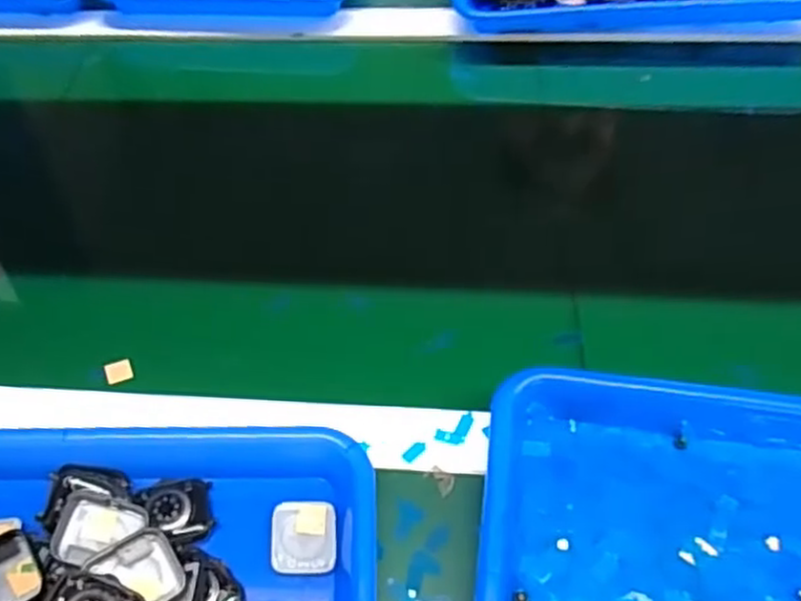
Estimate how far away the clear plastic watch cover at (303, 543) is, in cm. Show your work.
Edge pixels: (303, 501), (303, 576)
Actual size ~ 3.9 cm
Size in the image = 576 - 501 = 75 px
Focal length ~ 740 px
Distance = focal length * actual size / size in the image = 740 * 3.9 / 75 = 38.5 cm
